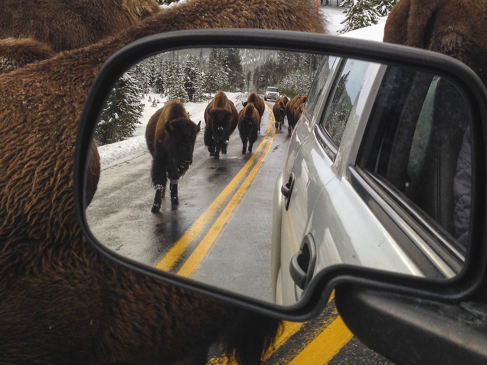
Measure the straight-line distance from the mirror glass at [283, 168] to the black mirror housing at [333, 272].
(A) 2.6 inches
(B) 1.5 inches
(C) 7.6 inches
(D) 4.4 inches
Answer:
A
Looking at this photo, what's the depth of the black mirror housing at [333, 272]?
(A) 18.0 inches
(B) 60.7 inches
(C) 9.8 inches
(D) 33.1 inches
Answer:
C
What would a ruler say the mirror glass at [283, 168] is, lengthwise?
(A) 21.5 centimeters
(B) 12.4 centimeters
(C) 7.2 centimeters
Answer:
A
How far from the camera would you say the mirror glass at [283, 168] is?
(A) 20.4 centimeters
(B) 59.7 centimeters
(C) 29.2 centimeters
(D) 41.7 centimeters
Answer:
C
